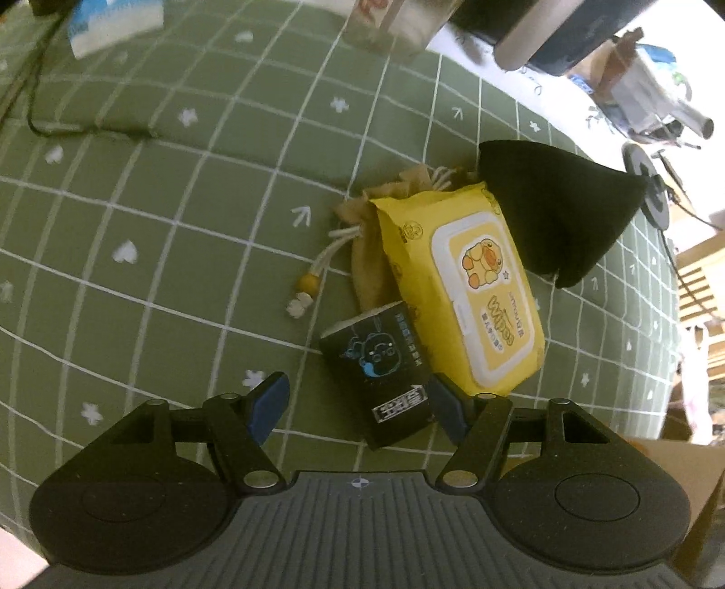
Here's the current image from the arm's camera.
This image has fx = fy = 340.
camera to pixel (x=187, y=434) distance pls
8.2 centimeters
camera to pixel (x=79, y=236) distance pls
15.1 centimeters
camera to pixel (x=418, y=449) distance pls
20.5 centimeters
camera to pixel (x=330, y=304) distance pls
19.6 centimeters
camera to pixel (x=547, y=399) distance pls
24.5 centimeters
